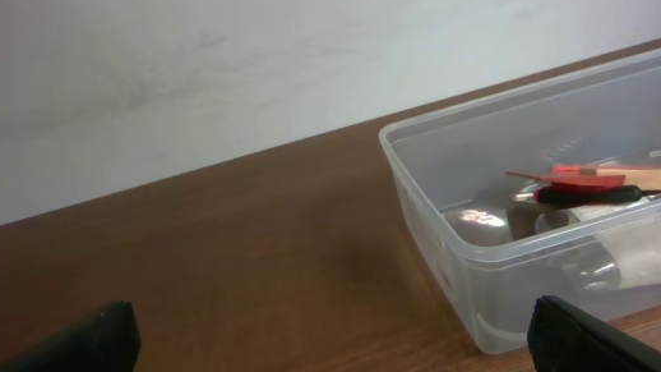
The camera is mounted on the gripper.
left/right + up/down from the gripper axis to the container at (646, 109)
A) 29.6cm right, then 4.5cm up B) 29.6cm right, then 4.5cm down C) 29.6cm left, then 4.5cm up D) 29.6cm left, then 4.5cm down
B)
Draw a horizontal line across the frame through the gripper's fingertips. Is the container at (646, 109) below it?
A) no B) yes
A)
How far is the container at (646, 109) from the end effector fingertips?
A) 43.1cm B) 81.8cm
A)
